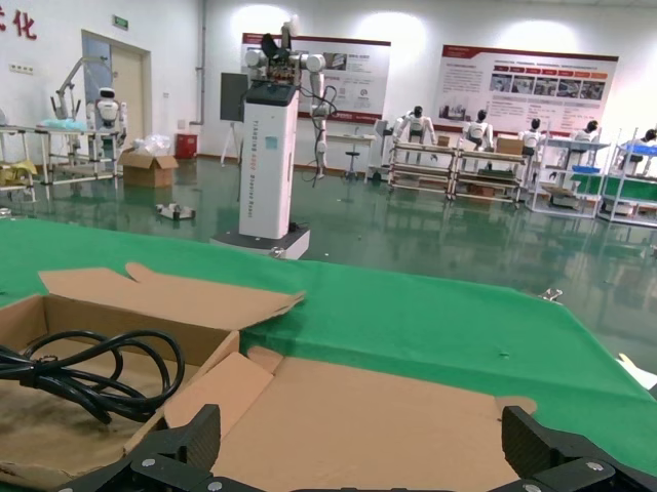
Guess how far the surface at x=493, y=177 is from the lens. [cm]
approx. 613.6 centimeters

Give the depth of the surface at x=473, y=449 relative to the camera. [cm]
approx. 35.9 centimeters

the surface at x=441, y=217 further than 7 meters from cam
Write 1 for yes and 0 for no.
0

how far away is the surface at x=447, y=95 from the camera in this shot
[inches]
approx. 251.2 inches

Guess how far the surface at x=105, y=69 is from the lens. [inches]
approx. 222.1 inches

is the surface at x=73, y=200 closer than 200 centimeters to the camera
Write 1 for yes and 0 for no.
0

